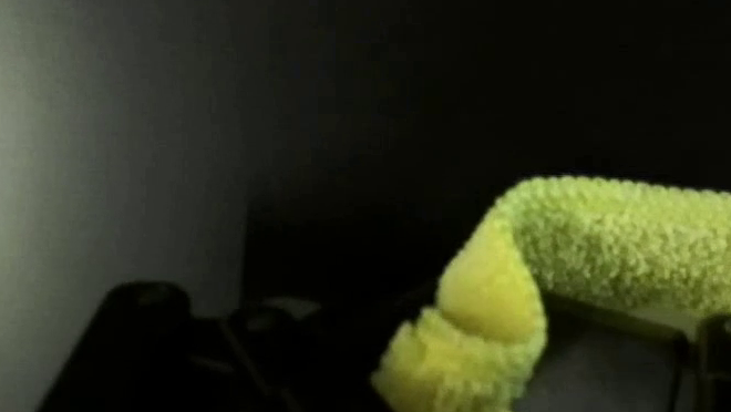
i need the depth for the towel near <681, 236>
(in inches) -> The depth is 5.9 inches.
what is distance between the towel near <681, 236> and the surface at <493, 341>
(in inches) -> Estimated: 1.8 inches.
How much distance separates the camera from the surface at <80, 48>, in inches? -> That's 5.9 inches.
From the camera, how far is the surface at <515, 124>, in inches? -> Depth: 6.0 inches.
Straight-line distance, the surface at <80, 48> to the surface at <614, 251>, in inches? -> ~4.2 inches
